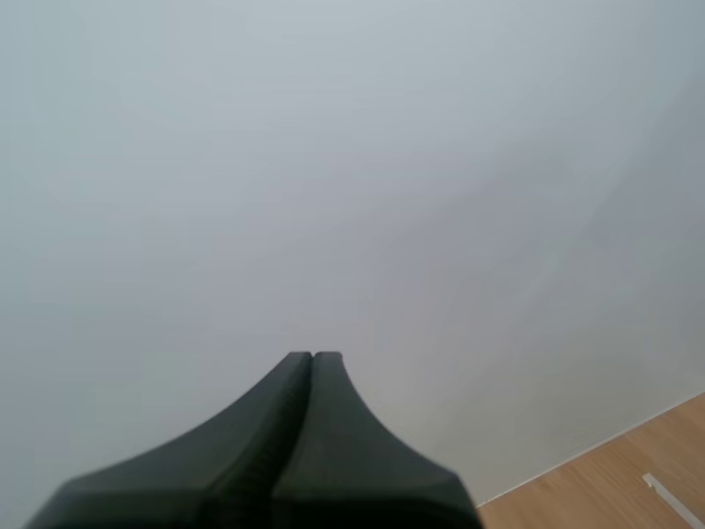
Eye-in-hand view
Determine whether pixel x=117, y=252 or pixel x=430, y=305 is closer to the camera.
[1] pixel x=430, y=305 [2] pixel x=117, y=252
2
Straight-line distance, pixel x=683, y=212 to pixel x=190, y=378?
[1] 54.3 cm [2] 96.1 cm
1
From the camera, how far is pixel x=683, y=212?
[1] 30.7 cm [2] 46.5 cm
2
